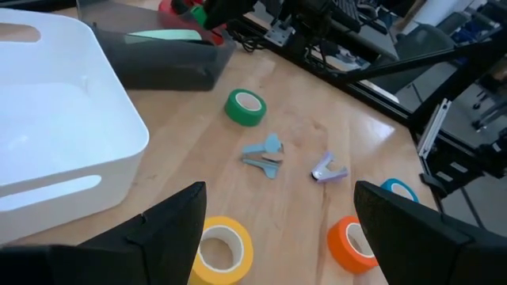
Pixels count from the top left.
Is the green tape located at <245, 105> broader than 8 cm? True or false?
false
Imagine the robot picked up the yellow tape located at <223, 229> and placed it at the green tape located at <245, 105>. Would it have moved the object closer to the camera or farther from the camera?
farther
Up or down in the image: which way must the yellow tape located at <223, 229> move to reach the green tape located at <245, 105>?
up
